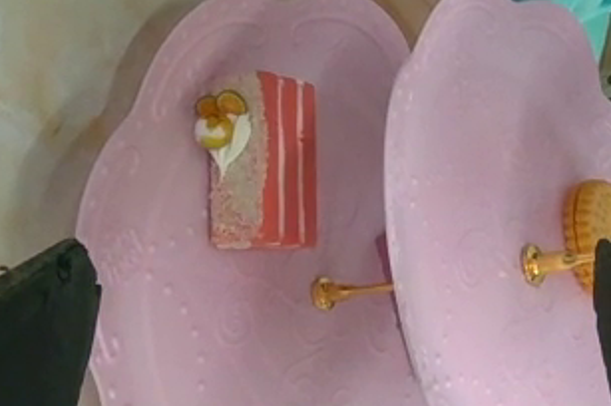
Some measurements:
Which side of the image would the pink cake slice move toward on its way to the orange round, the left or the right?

right

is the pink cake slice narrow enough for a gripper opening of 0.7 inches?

no

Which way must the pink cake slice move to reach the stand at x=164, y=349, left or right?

left

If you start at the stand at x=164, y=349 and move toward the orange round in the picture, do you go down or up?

up

